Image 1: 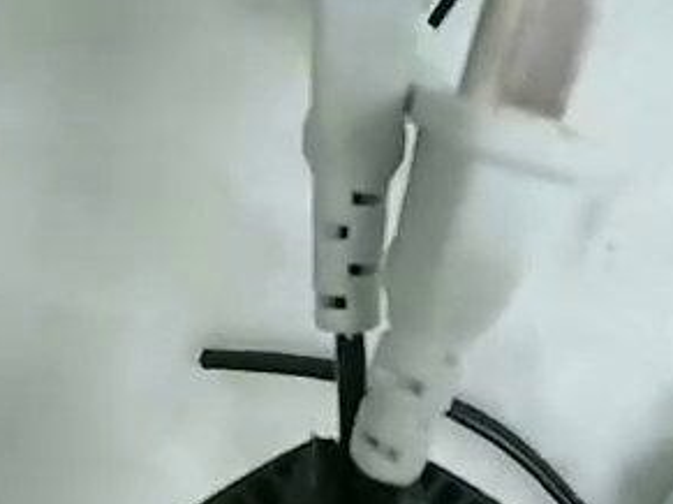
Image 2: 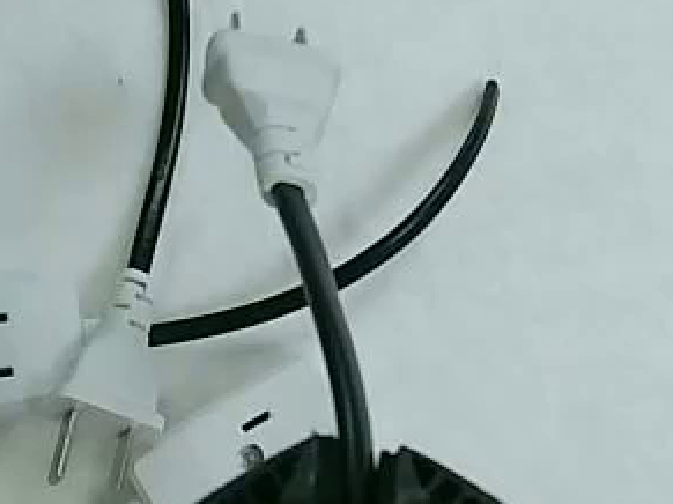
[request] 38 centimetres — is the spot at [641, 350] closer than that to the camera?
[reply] yes
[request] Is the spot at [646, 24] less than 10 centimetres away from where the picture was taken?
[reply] no
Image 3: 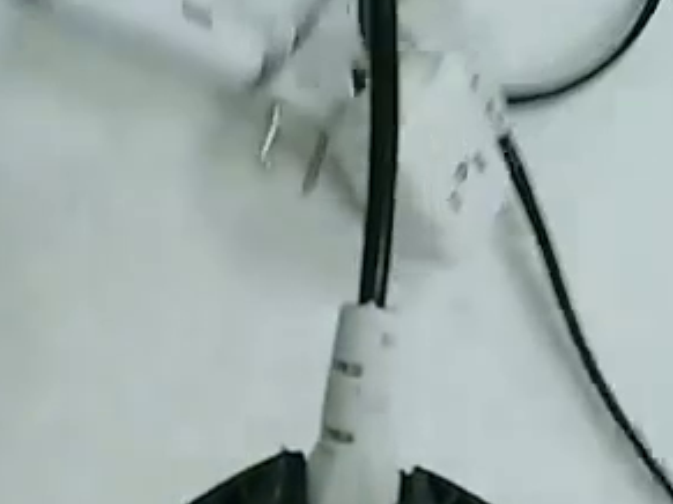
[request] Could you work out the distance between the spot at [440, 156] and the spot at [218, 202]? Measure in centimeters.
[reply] 5.3 centimetres
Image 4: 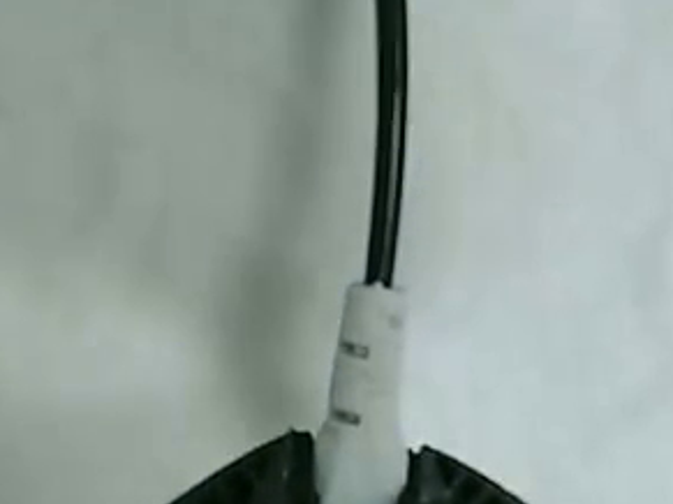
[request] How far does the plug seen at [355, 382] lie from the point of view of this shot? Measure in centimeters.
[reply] 12.0 centimetres
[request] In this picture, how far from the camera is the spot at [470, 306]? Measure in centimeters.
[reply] 13.5 centimetres
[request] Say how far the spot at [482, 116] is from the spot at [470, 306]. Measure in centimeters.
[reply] 2.5 centimetres
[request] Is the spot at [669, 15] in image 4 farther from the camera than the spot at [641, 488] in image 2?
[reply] no
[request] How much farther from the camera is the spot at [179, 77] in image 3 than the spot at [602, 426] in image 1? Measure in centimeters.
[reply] 5.3 centimetres
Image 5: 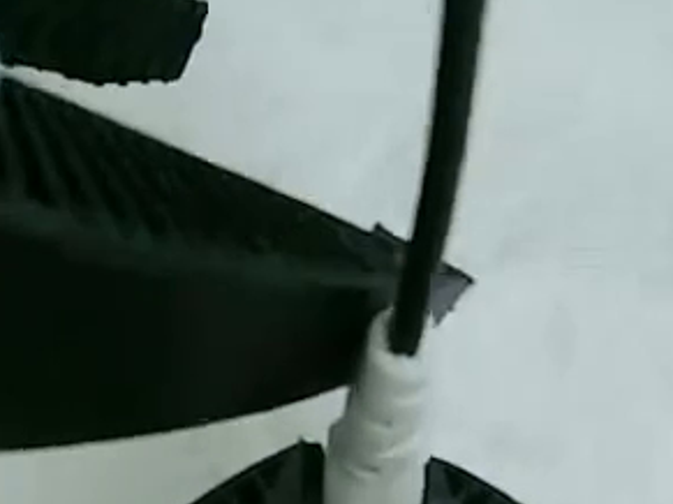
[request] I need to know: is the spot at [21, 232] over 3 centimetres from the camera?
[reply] yes
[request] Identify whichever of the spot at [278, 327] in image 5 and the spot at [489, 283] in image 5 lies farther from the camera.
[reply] the spot at [489, 283] in image 5
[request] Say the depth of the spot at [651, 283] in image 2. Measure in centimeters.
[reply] 26.2 centimetres
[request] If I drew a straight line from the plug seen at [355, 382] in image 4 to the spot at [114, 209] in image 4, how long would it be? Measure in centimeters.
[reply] 3.8 centimetres
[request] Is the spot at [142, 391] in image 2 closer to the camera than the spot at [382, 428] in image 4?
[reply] no
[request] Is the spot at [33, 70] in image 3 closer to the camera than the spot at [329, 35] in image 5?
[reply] yes
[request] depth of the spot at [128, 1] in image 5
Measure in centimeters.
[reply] 11.7 centimetres
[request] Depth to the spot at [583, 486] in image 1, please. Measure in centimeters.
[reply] 20.2 centimetres
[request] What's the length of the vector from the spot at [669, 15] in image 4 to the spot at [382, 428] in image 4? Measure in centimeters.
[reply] 5.7 centimetres
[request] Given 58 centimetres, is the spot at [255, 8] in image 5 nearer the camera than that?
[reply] yes
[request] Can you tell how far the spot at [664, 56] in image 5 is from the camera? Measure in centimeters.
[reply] 28.8 centimetres
